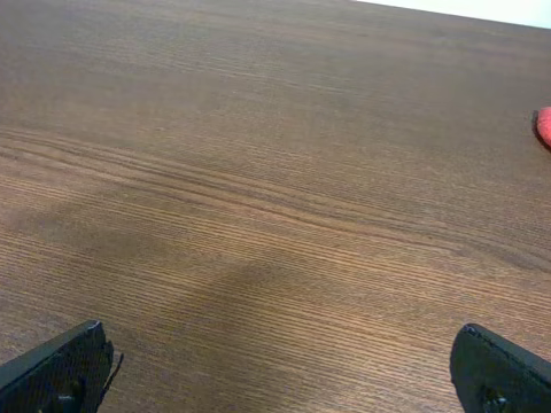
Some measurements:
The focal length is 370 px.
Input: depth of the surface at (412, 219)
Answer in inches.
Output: Around 11.0 in.
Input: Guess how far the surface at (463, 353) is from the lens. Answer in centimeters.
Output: Around 9.0 cm.
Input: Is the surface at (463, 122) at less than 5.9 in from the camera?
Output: No.
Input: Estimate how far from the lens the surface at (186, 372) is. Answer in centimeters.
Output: Around 20.3 cm.
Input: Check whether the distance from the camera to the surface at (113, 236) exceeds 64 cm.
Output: No.
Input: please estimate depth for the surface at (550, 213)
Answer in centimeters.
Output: Around 28.8 cm.
